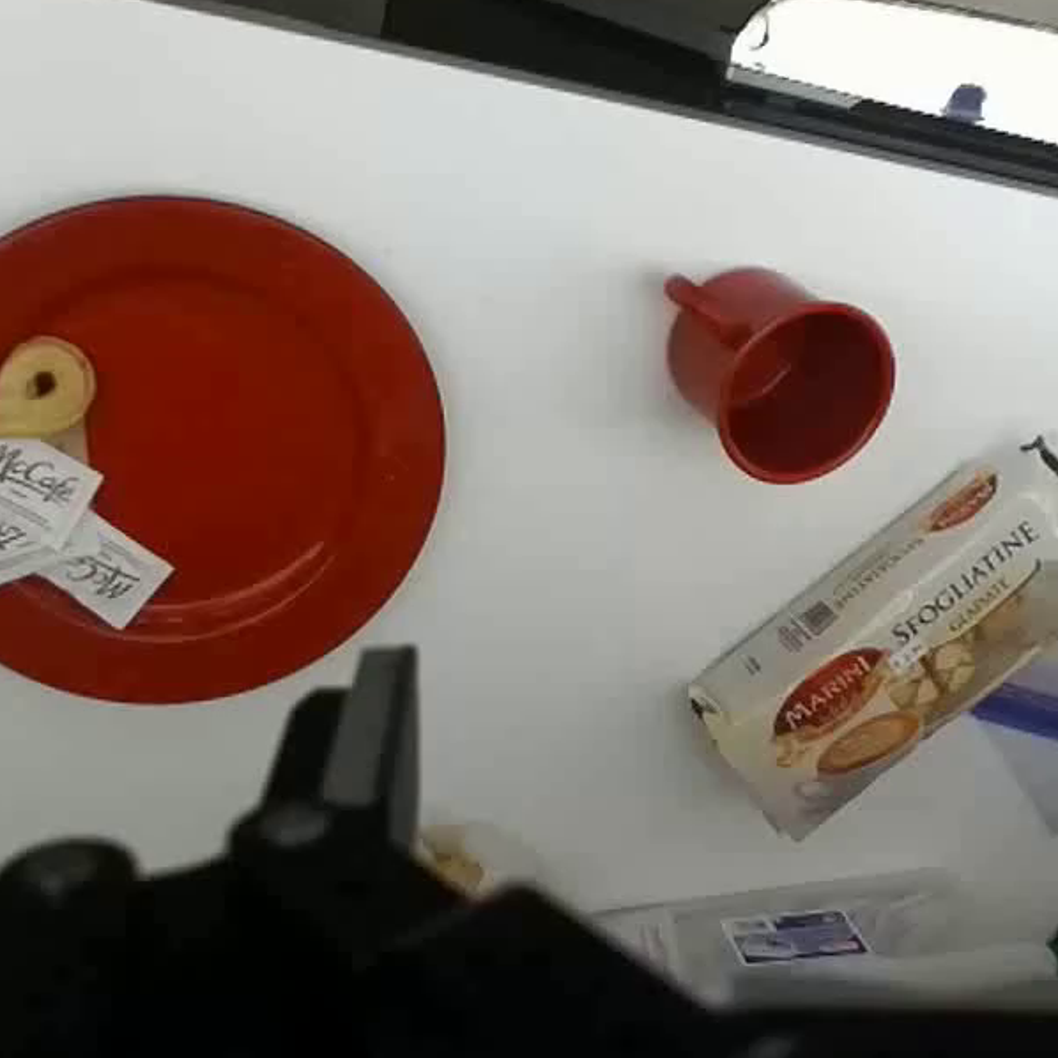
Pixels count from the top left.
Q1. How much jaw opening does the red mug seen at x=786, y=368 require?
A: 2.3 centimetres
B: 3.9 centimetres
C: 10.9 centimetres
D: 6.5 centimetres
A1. C: 10.9 centimetres

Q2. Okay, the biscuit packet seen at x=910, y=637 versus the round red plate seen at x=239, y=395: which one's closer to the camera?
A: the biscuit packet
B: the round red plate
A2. B: the round red plate

